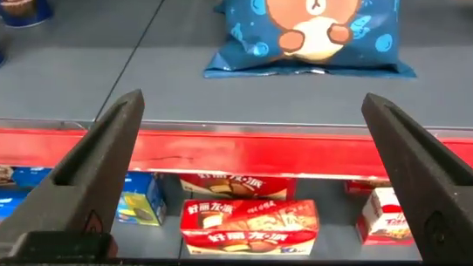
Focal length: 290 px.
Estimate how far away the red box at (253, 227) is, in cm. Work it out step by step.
Real span ≈ 24.1 cm
Opposite edges: (181, 227), (318, 227)
Apparent span = 318 − 181 = 137 px
Distance from the camera = focal length × real span ÷ apparent span = 290 × 24.1 ÷ 137 = 51.0 cm
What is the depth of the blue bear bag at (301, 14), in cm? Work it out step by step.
Real span ≈ 16.7 cm
Opposite edges: (225, 14), (398, 14)
Apparent span = 398 − 225 = 173 px
Distance from the camera = focal length × real span ÷ apparent span = 290 × 16.7 ÷ 173 = 28.0 cm
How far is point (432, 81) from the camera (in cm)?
29.5
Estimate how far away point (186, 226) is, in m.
0.513
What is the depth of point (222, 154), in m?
0.266
